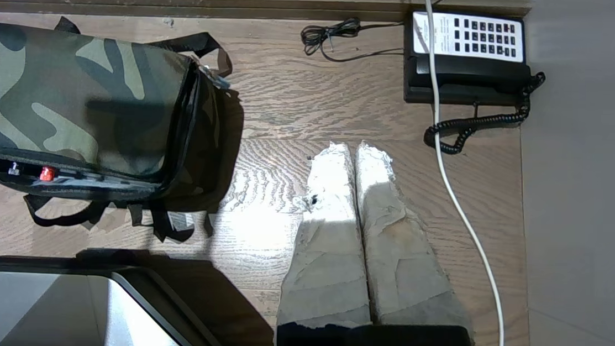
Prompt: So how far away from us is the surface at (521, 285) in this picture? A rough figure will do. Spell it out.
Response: Six hundred eight millimetres.

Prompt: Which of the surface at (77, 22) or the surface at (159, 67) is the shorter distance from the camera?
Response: The surface at (159, 67).

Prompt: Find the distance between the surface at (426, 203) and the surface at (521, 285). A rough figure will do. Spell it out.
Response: Two hundred nineteen millimetres.

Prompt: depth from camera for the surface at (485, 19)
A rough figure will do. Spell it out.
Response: Six hundred thirty millimetres.

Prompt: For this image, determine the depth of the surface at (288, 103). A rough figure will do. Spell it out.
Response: Six hundred sixty-nine millimetres.

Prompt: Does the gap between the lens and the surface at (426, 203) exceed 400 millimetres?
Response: Yes.

